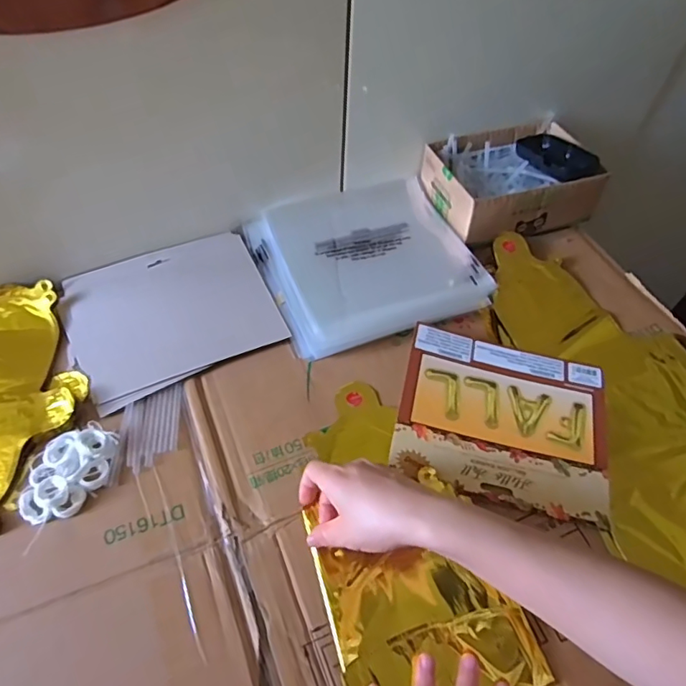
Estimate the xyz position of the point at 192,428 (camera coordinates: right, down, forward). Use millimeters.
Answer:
(-139, 79, 495)

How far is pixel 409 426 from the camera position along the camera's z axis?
0.492m

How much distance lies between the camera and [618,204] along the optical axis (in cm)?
122.6

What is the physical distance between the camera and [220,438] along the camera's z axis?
49.1cm

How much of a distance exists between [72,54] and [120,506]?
47.7cm

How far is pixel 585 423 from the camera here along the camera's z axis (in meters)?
0.513

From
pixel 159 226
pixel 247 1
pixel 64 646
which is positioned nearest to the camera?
pixel 64 646

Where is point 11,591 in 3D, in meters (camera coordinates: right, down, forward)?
(-0.252, 0.189, 0.408)

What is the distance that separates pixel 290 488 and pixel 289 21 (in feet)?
1.716

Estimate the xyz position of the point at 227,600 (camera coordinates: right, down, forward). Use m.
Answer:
(-0.089, 0.199, 0.414)

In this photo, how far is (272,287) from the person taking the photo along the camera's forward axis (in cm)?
59.1

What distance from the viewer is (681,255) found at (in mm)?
1220

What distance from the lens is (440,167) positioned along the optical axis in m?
0.638

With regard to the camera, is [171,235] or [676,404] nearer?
[676,404]

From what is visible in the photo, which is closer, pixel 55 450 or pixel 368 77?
pixel 55 450

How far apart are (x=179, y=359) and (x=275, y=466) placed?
15.3cm

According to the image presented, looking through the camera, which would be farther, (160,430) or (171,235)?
(171,235)

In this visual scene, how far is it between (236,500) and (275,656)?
0.401 ft

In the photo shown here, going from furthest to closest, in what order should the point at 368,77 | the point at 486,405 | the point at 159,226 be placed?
the point at 368,77
the point at 159,226
the point at 486,405

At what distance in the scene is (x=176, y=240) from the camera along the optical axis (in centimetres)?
70.4

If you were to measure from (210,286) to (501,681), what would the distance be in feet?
1.501

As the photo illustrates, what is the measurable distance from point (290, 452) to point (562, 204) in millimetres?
434

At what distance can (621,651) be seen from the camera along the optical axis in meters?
0.327
